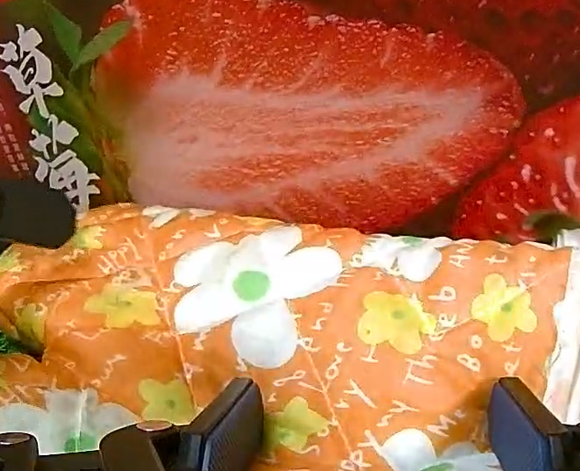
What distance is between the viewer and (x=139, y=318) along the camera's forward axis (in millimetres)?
170

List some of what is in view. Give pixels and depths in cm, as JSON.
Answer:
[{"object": "orange flowered oven mitt", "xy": [319, 335], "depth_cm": 15.2}, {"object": "open strawberry box", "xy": [372, 89], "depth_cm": 19.9}]

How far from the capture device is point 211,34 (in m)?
0.206

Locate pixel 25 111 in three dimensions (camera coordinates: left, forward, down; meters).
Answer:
(0.111, 0.254, -0.051)

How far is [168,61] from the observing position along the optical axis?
21.7 cm

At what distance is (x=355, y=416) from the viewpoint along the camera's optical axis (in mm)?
140

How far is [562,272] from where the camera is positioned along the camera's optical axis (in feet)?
0.503

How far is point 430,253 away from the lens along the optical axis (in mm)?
163

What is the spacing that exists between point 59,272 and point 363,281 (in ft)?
0.331

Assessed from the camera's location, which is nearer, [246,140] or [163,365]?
[163,365]

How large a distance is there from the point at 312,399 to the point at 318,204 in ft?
0.332

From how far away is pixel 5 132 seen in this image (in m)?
0.265

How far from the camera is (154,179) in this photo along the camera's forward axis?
252 millimetres

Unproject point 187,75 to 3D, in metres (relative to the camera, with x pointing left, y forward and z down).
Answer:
(0.036, 0.218, -0.054)

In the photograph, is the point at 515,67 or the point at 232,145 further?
the point at 232,145

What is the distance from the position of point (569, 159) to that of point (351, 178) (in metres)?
0.073

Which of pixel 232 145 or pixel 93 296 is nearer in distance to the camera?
pixel 93 296

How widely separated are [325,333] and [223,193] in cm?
10.6
